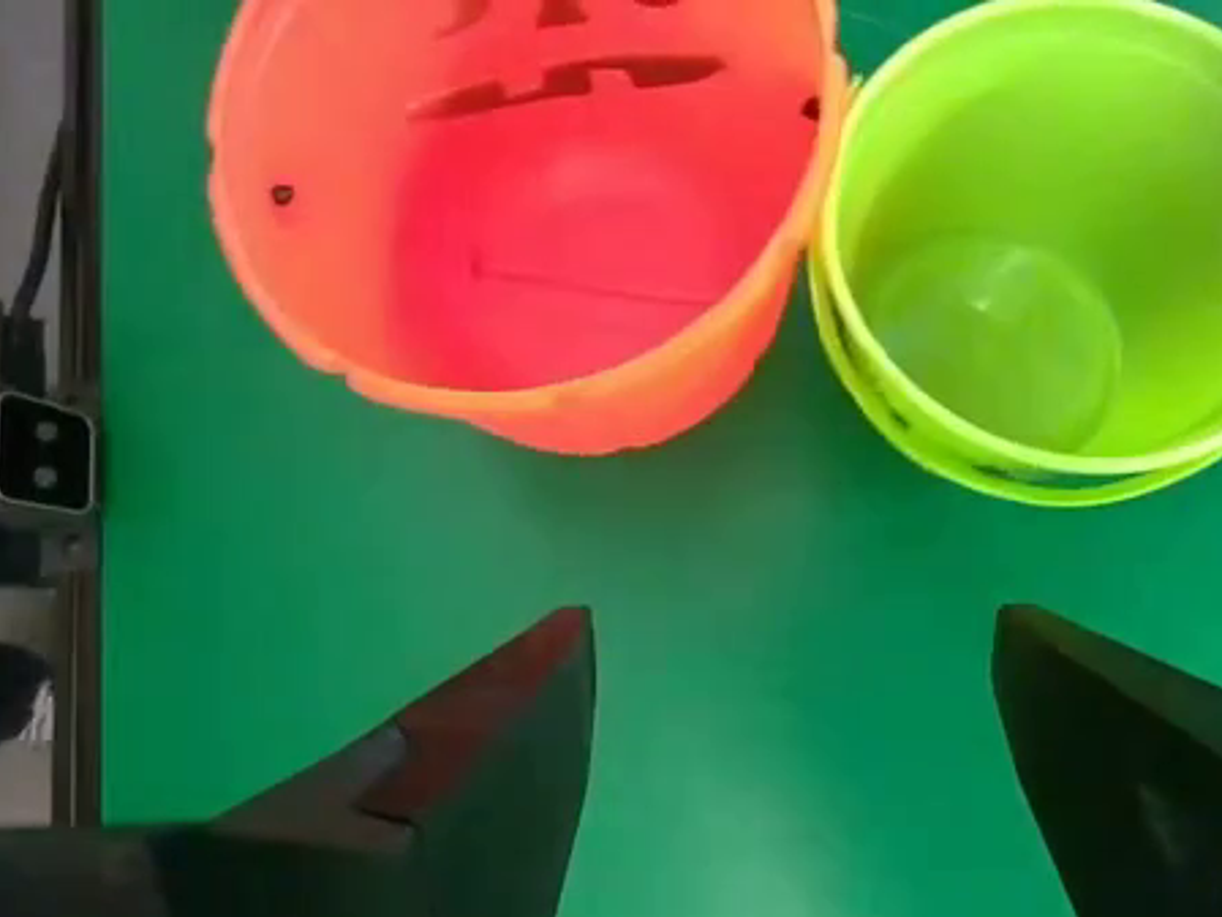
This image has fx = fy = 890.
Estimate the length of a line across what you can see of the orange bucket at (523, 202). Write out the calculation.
Physical size ≈ 15.9 cm
Opposite edges: (213, 228), (809, 228)
Apparent size = 809 − 213 = 596 px
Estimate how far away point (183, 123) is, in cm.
39.9
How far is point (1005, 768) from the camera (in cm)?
33.4
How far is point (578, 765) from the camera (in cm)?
9.6
